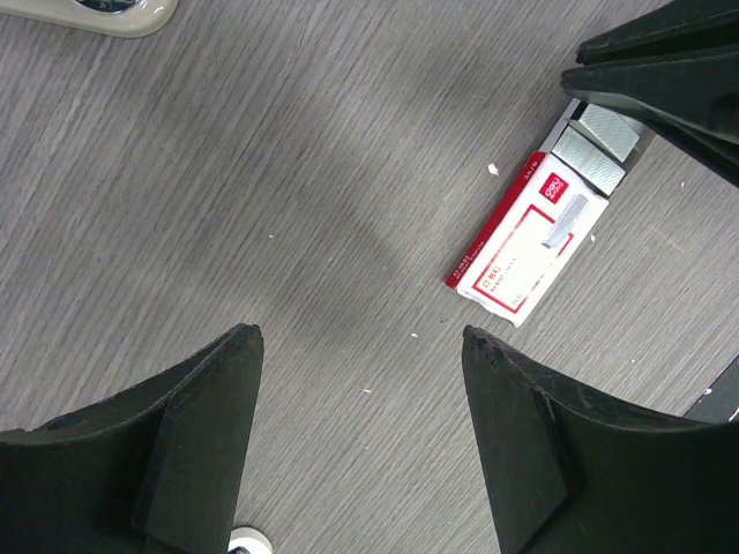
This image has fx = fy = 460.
Figure out the length of the red-and-white box at pixel (550, 210). ~6.7 centimeters
